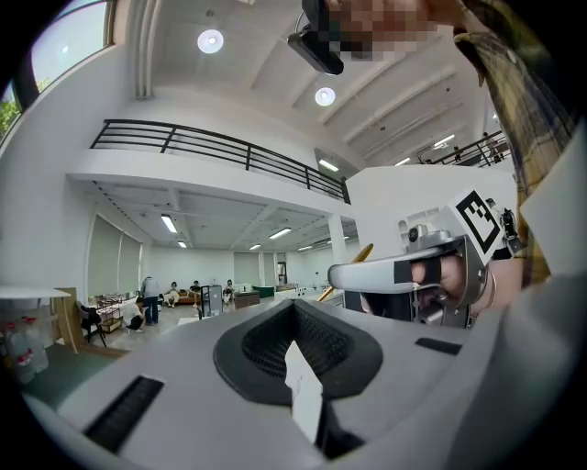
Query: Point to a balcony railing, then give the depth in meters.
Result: column 219, row 146, 2.32m
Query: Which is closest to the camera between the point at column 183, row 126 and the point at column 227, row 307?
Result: point at column 183, row 126
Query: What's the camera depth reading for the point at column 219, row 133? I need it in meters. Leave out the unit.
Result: 2.26
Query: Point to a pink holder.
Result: no pink holder in view
